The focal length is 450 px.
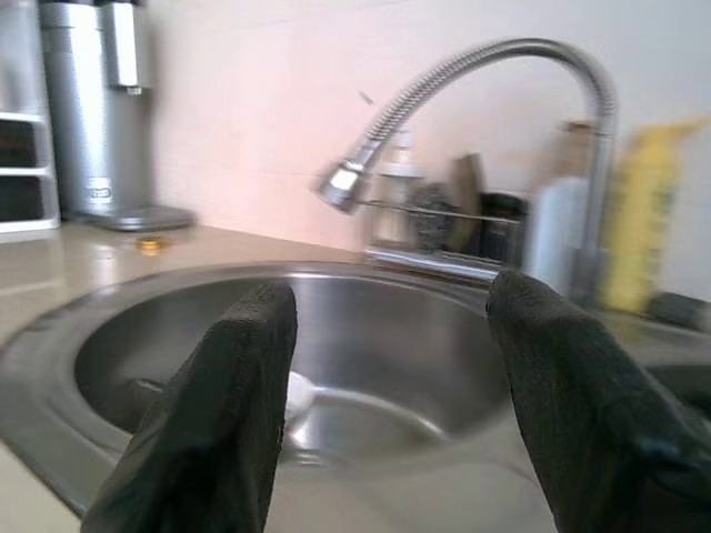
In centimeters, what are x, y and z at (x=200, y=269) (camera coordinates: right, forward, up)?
(-19.1, 55.5, -1.2)

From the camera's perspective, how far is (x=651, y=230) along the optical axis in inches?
17.25

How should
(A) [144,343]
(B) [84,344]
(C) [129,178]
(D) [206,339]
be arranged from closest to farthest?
(D) [206,339] → (B) [84,344] → (A) [144,343] → (C) [129,178]

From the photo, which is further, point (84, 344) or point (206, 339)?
point (84, 344)

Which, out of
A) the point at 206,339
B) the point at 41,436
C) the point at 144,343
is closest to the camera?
the point at 206,339

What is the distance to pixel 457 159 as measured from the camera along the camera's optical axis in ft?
1.711

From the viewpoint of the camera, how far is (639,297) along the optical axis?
45.5 cm

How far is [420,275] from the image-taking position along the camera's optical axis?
0.559 m

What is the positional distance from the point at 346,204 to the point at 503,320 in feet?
1.026

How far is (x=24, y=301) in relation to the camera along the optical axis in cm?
42.4

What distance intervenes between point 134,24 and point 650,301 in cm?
85.3

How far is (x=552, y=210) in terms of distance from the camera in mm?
465

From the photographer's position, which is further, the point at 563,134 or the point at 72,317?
the point at 563,134

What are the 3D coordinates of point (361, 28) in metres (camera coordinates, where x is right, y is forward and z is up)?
(0.008, 0.617, 0.316)

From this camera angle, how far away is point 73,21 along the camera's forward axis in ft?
2.404

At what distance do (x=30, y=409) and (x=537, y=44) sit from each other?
450 millimetres

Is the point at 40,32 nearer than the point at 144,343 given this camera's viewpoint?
No

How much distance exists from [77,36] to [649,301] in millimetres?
905

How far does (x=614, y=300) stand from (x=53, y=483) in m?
0.481

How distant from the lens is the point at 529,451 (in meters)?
0.082

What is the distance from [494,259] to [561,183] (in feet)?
0.346

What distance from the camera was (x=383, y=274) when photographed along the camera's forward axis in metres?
0.565

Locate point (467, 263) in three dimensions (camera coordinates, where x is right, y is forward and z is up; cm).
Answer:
(12.8, 52.0, -0.5)
